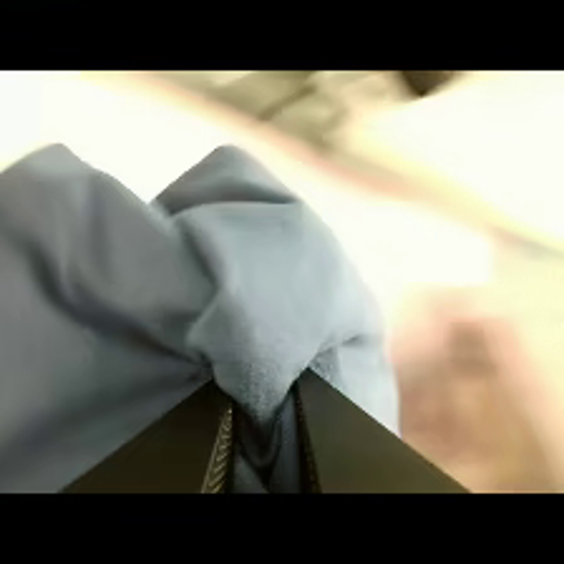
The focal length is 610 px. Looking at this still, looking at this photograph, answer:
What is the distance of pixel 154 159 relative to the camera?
65.4 cm
